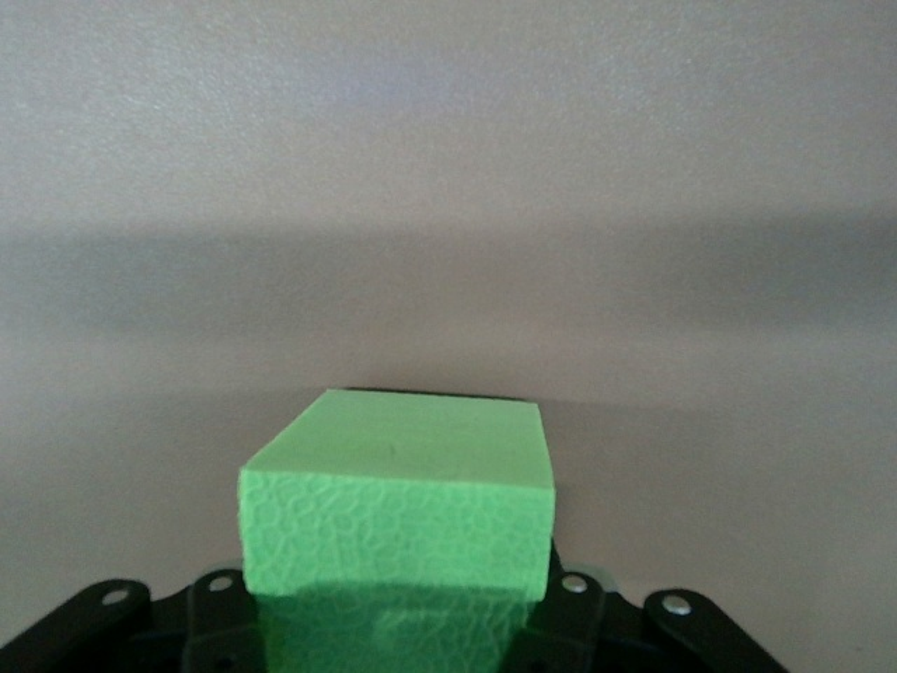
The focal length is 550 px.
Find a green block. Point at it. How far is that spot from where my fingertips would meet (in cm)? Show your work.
Where the fingertips would meet: at (418, 548), depth ≈ 16.4 cm
Green block: at (384, 490), depth ≈ 10.7 cm
Forward = object depth - fingertip depth = 10.7 - 16.4 = -5.7 cm
Right of the fingertips ≈ -0.3 cm
Down from the fingertips ≈ -3.3 cm
Total distance = √(forward² + right² + down²) = √((-5.7)² + (-0.3)² + (-3.3)²) = 6.6 cm
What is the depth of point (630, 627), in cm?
10.8
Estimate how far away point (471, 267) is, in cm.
14.9
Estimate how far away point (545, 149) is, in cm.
13.9
